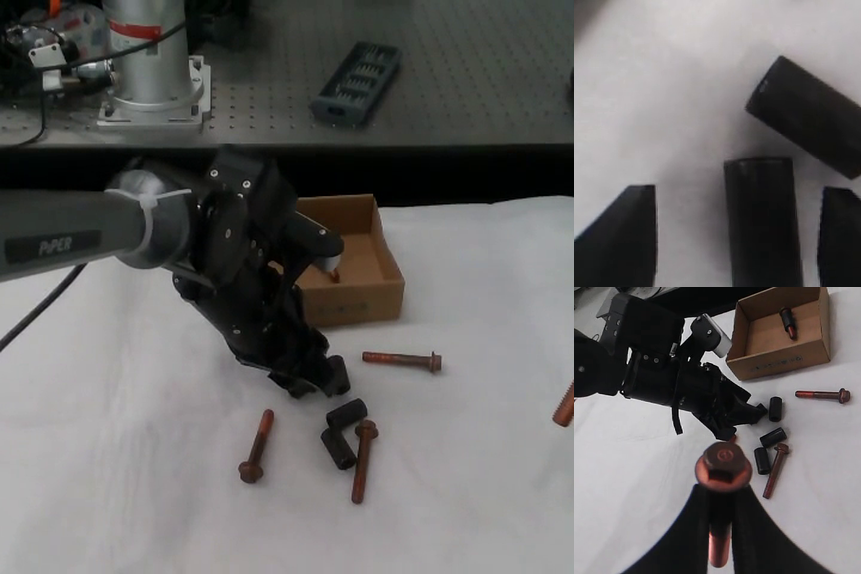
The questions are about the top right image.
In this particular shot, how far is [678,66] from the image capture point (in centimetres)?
13.5

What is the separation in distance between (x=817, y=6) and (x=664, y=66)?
0.146 ft

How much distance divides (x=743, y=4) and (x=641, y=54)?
0.030m

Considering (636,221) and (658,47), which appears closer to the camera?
(636,221)

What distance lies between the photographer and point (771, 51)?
137 millimetres

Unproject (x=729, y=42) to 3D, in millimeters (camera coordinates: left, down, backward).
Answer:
(-3, -27, -136)

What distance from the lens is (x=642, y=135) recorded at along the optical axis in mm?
135

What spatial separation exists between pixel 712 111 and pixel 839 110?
0.109ft

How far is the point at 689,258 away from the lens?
13.7 centimetres

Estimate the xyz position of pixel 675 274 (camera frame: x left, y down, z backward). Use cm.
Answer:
(1.0, 3.3, -13.6)

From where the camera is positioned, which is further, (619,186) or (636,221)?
(619,186)

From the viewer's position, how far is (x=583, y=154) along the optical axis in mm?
135

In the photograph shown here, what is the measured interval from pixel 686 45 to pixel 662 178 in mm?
35

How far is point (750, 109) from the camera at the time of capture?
4.92 inches

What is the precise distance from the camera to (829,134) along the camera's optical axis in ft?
0.402

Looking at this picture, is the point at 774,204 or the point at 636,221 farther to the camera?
the point at 774,204

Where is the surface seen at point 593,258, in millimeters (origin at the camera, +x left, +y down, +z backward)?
(20, 18, -86)

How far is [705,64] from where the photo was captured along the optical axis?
5.35 inches

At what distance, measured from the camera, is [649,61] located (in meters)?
0.135

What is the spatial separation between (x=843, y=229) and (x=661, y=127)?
5.6cm
